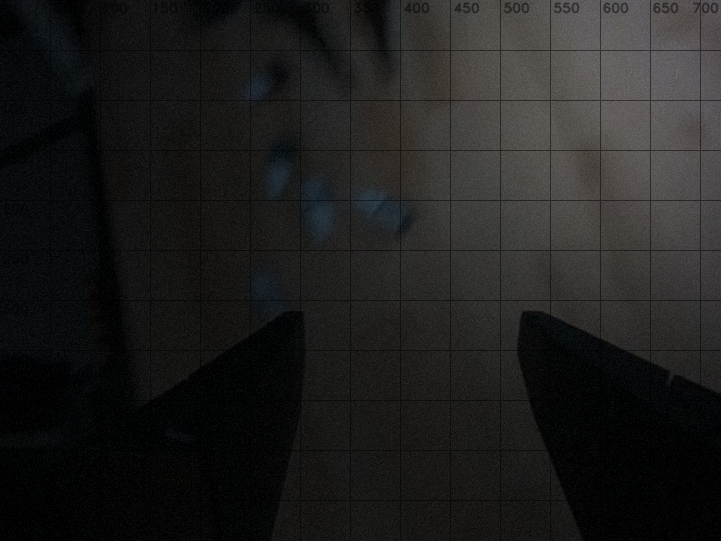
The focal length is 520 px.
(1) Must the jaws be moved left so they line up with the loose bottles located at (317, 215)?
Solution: yes
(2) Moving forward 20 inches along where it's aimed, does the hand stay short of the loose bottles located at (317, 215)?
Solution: no
